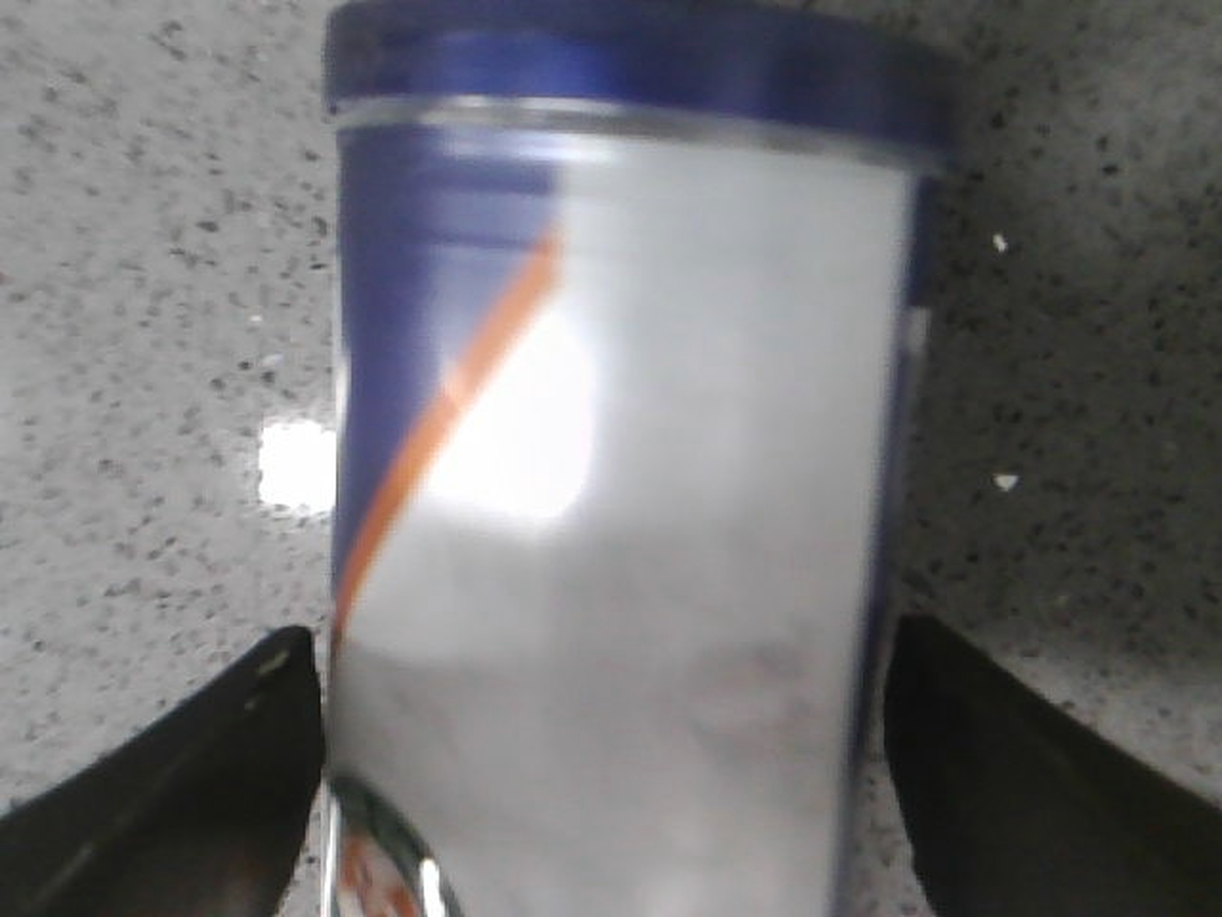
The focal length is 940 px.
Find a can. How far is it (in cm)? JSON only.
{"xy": [631, 234], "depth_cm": 8.8}
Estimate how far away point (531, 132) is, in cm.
8.6
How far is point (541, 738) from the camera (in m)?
0.10
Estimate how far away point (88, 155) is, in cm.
17.5
